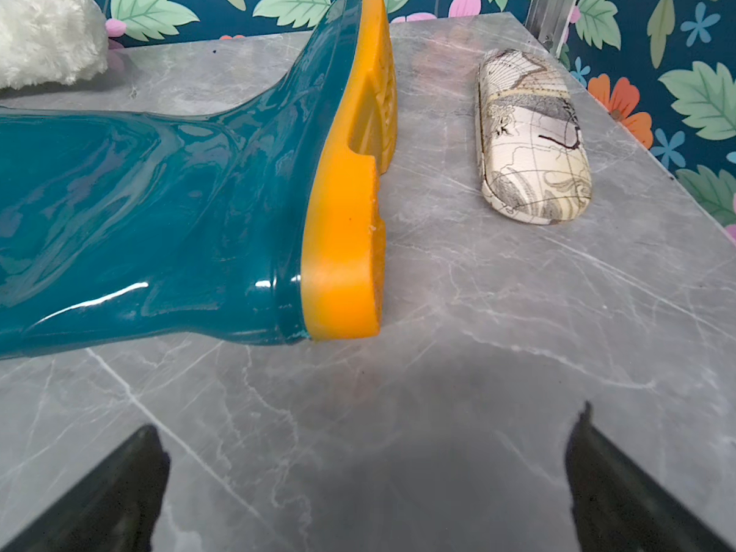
**Question:** Along the gripper's pointing direction, how far is the fingertip plane from the boot at <71, 231> in cm? Roughly is fine. Digits only.
**Answer:** 11

**Question:** How far is it, along the gripper's heading, from the fingertips to the sole at <343, 246> in cm? Roughly is fine. Digits only.
**Answer:** 7

**Question:** Determine the lateral and vertical displacement of the end effector required to align it with the sole at <343, 246> in the gripper frame. Answer in cm. Roughly is fine.
**Answer:** 0 left, then 1 up

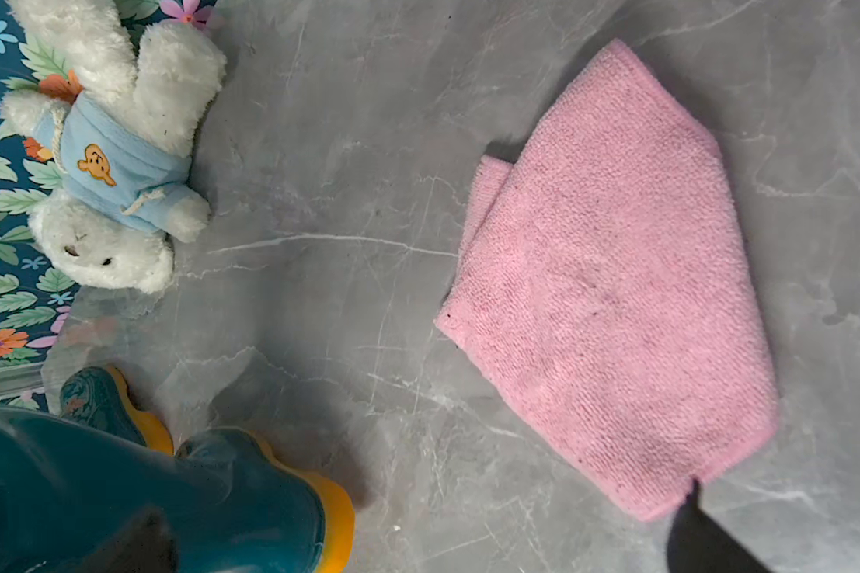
**Question:** Along the gripper's pointing direction, how far is the fingertip plane from the pink cloth at <600, 310> in cm? Roughly is fine. Digits only.
**Answer:** 15

